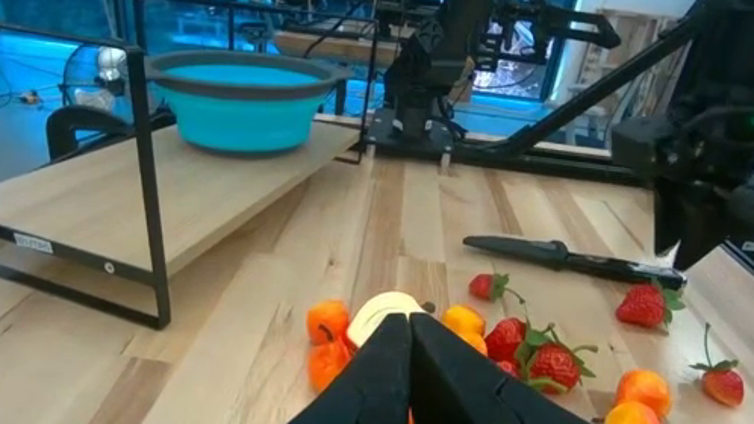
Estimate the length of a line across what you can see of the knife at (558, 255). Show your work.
Physical size: about 18.9 cm
Opposite edges: (478, 236), (681, 285)
Apparent size = sqrt((681 - 478)^2 + (285 - 236)^2) = 209 px
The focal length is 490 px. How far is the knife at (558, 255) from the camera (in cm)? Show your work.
Depth = focal length * physical size / apparent size = 490 * 18.9 / 209 = 44.3 cm
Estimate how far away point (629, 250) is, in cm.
52.6
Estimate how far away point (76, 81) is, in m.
3.148
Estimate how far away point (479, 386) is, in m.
0.070
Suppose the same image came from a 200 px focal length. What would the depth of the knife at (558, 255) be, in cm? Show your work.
Depth = focal length * physical size / apparent size = 200 * 18.9 / 209 = 18.1 cm
